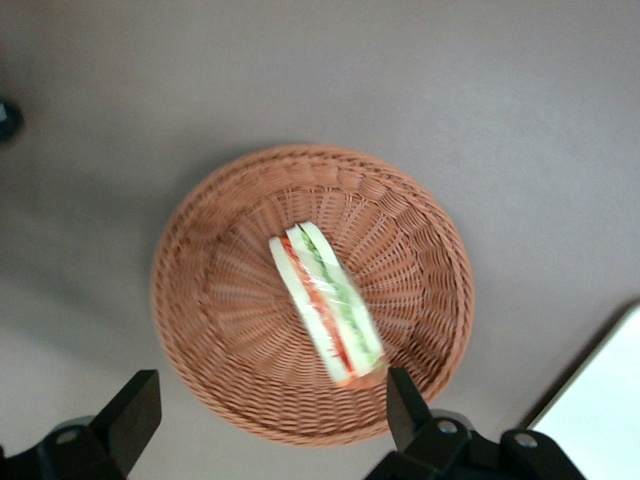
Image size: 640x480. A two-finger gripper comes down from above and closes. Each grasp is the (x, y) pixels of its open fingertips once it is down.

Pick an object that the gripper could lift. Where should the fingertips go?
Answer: [[302, 349], [389, 306]]

